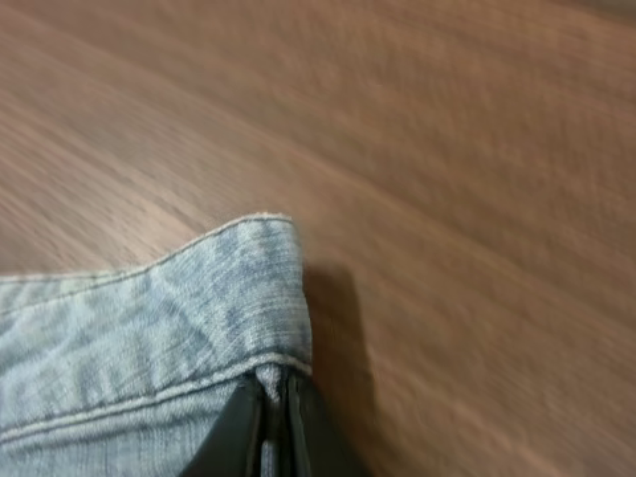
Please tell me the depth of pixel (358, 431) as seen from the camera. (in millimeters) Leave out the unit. 120
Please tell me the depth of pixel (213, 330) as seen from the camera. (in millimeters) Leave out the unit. 123
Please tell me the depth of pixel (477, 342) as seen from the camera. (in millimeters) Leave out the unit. 125
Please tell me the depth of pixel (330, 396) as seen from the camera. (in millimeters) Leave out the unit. 123
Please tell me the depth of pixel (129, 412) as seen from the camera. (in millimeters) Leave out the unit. 123
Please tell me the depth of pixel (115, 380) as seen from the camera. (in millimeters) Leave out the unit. 127
